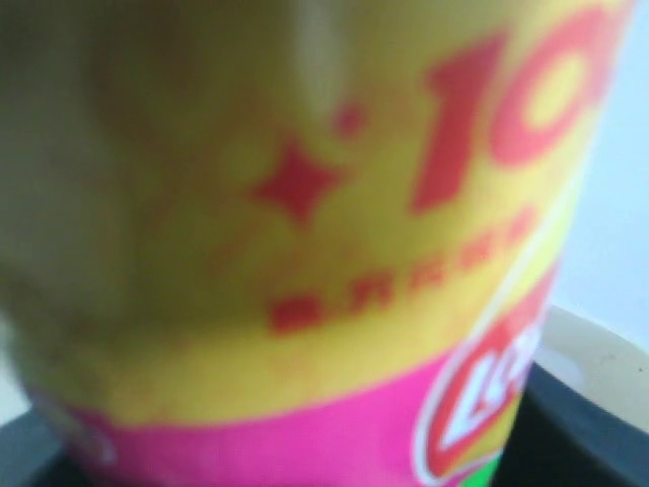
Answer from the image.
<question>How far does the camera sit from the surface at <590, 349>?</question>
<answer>In this image, the depth of the surface at <590, 349> is roughly 0.259 metres.</answer>
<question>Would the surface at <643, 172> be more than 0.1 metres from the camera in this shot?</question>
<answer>Yes</answer>
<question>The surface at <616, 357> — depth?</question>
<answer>The camera is separated from the surface at <616, 357> by 0.249 metres.</answer>
